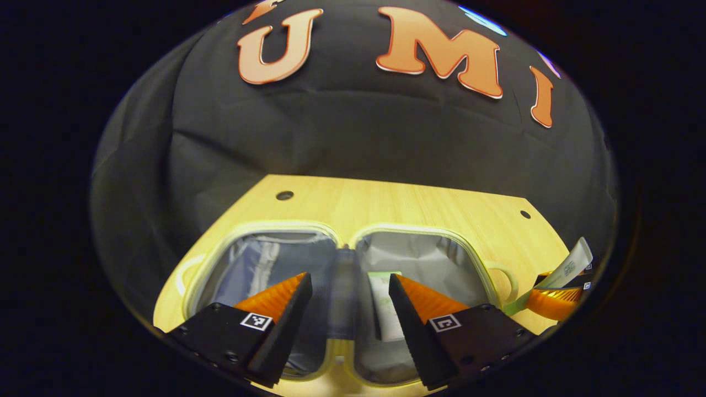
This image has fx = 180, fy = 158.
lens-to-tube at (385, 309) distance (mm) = 199
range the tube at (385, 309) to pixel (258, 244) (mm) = 256
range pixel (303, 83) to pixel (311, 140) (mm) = 202
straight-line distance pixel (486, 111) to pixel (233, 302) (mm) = 754
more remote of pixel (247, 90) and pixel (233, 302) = pixel (247, 90)
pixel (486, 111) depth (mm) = 326
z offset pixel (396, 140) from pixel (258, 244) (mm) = 161
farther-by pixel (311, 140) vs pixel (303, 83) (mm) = 136
